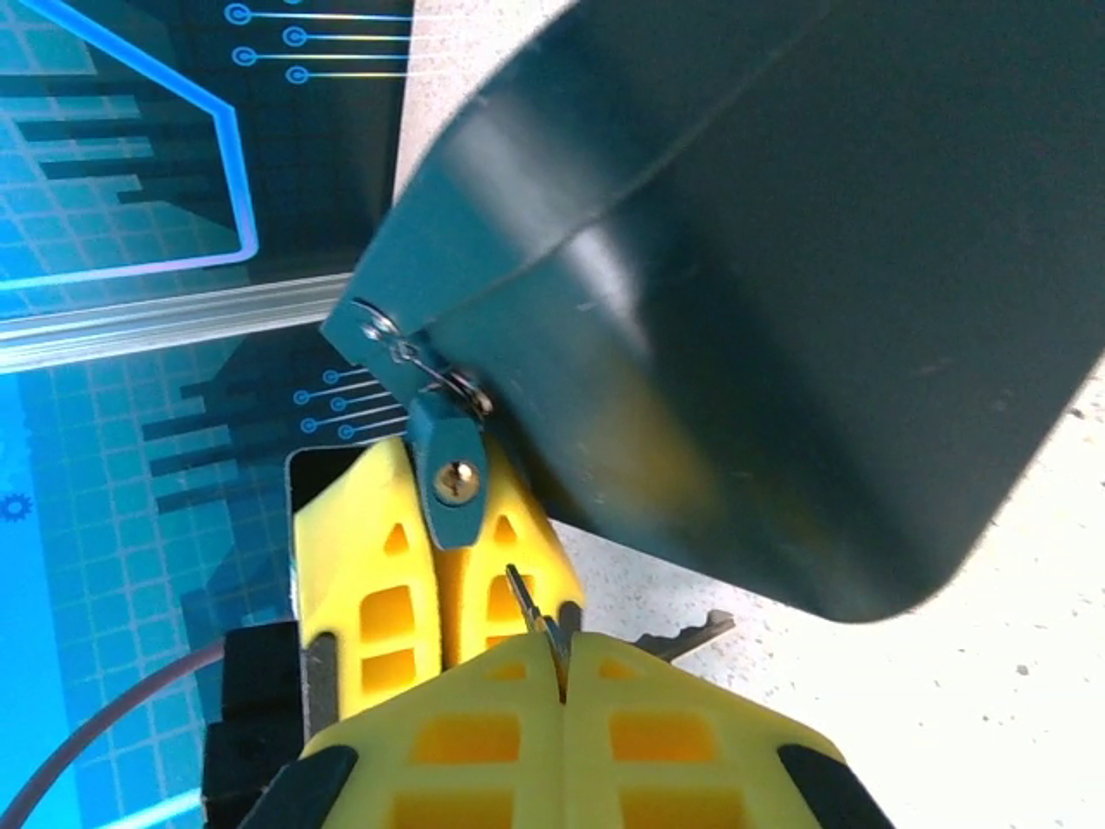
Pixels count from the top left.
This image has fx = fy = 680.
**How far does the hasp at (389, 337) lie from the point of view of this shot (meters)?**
0.143m

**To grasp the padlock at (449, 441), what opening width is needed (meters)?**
0.013m

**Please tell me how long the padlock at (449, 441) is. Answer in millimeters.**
30mm

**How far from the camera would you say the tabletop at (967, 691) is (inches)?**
7.7in

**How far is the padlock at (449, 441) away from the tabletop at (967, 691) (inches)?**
6.9in

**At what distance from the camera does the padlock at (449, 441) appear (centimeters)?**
12.2cm

